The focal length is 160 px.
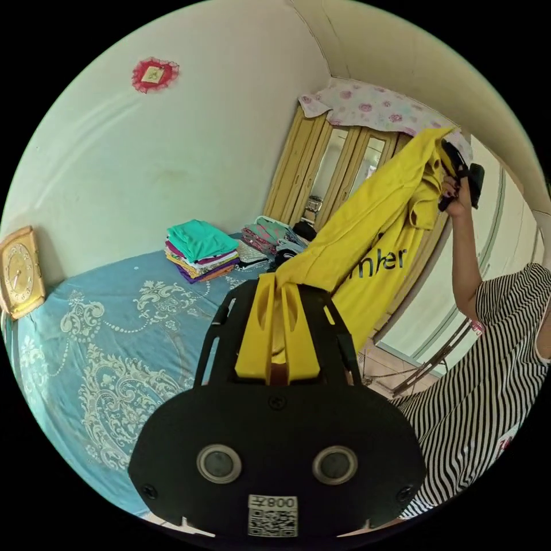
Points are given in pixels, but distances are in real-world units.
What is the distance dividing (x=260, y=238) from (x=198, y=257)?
794 mm

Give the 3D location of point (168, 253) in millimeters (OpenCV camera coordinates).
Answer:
(-709, -176, 894)

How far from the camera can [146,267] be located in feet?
2.617

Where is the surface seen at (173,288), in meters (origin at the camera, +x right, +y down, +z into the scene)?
(-0.577, 0.041, 0.776)

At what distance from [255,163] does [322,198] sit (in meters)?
0.790

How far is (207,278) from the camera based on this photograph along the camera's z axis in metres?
0.917

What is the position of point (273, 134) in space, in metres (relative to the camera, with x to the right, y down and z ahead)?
(-0.055, -1.557, 1.307)

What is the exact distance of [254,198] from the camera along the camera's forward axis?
1675mm

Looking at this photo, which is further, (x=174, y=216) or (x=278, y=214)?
(x=278, y=214)

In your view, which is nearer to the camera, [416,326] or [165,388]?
[165,388]

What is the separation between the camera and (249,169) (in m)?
1.360

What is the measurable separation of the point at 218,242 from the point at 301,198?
1.125 meters

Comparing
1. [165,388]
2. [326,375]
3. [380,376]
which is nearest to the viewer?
[326,375]

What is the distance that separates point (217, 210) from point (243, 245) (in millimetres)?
405

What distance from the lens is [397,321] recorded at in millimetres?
1546

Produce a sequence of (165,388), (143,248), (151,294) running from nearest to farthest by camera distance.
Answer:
1. (165,388)
2. (151,294)
3. (143,248)

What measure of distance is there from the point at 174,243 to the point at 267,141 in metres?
1.401

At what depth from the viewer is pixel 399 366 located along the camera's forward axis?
4.999ft

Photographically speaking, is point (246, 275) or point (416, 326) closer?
point (246, 275)

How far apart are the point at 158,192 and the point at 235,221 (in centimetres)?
88.2

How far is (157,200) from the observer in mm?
801

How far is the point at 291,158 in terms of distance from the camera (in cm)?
151.1

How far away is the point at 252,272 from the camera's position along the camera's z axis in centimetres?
116.2
